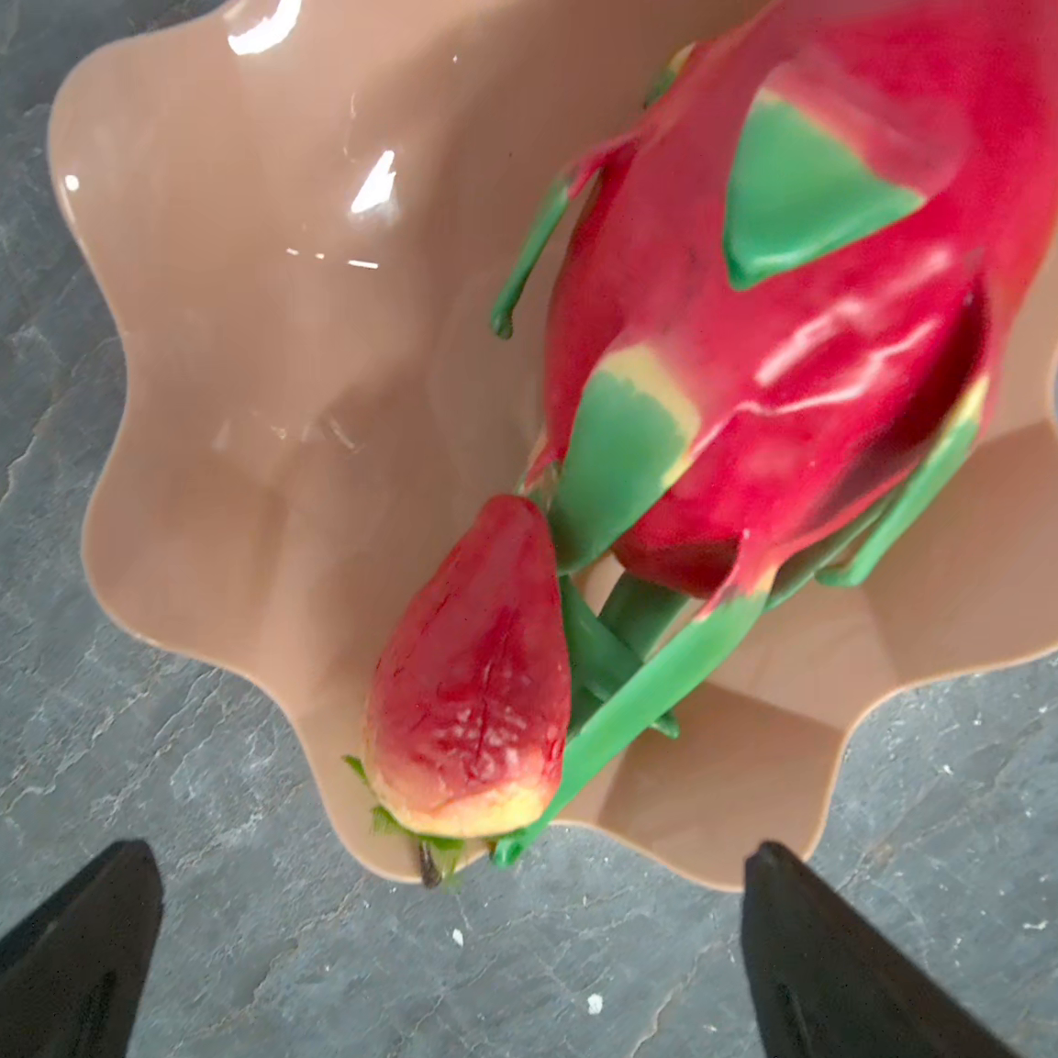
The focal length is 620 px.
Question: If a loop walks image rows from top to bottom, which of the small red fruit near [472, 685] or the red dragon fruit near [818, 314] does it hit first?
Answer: the red dragon fruit

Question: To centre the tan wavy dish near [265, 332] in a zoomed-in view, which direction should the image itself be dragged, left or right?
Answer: right

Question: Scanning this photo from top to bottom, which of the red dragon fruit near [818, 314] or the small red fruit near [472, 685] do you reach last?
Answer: the small red fruit

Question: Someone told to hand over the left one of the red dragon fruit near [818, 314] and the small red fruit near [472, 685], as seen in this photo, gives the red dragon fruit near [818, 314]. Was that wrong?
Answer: yes

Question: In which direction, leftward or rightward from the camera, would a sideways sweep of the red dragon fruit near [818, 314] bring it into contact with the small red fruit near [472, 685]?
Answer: leftward

